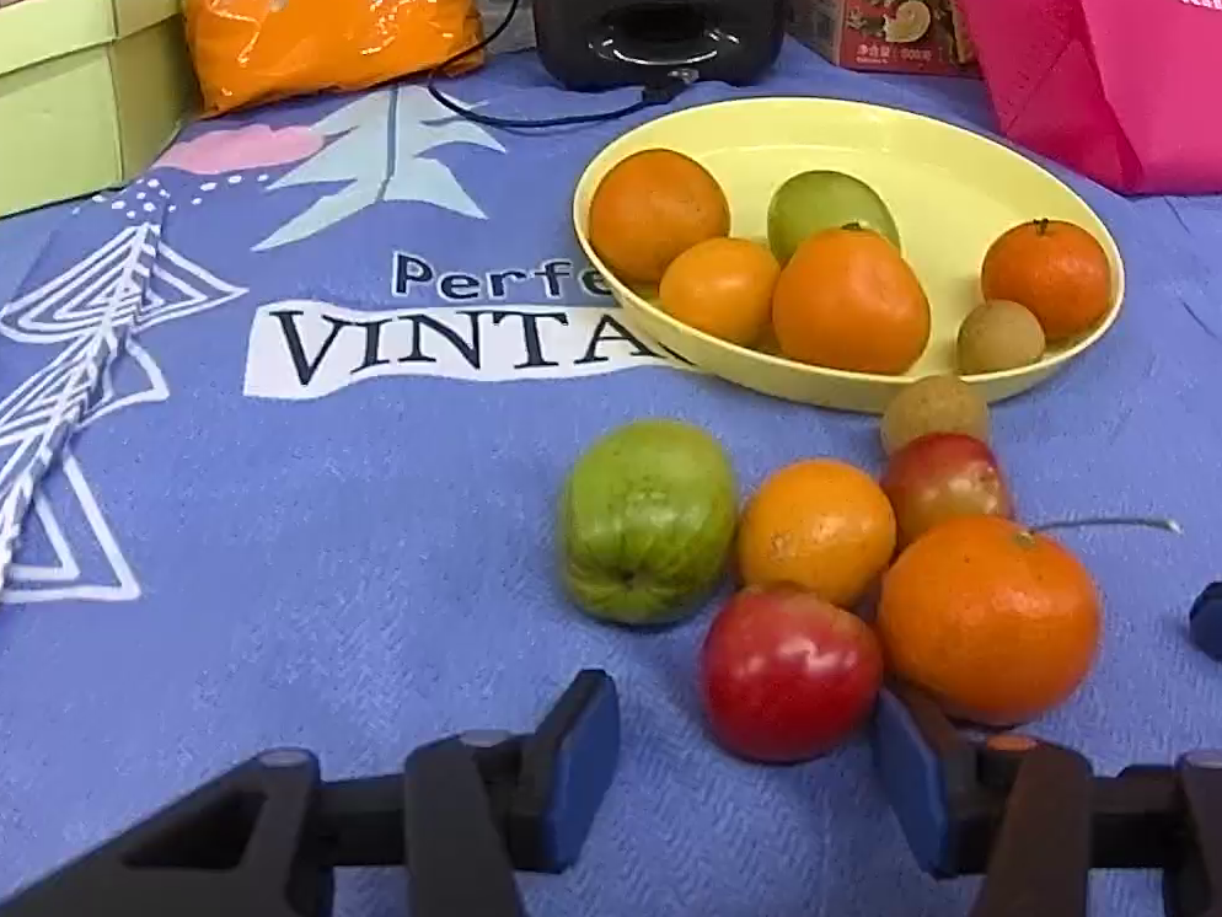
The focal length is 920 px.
If the robot turns its camera a little to the right, does the yellow plate located at (959, 143) move toward the middle of the view?
A: no
B: yes
B
Which of the red apple or the green fruit located at (646, 524) would a wiper moving downward from the image's top border reach sooner?
A: the green fruit
B: the red apple
A
Suppose the image is mirrored so that its left and right trade places. Is the yellow plate located at (959, 143) then on the left or right side?
A: right
B: left
B
